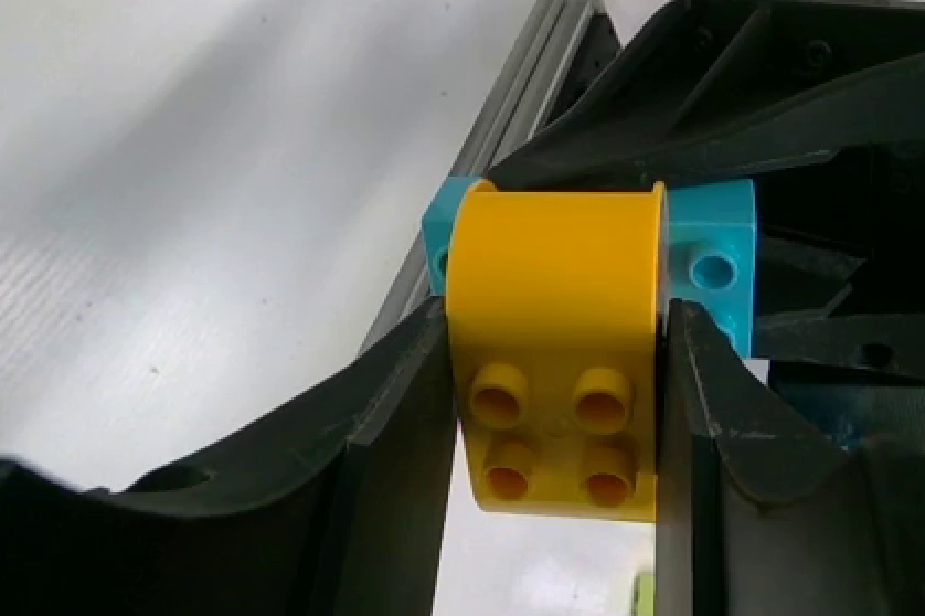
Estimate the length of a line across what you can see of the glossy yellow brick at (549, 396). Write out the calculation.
Real size ≈ 5.3 cm
Edges: (545, 514), (557, 192)
Apparent size = √((557 - 545)² + (514 - 192)²) = 322 px
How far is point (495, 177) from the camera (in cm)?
16.8
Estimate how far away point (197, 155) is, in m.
0.32
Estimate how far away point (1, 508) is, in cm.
4.0
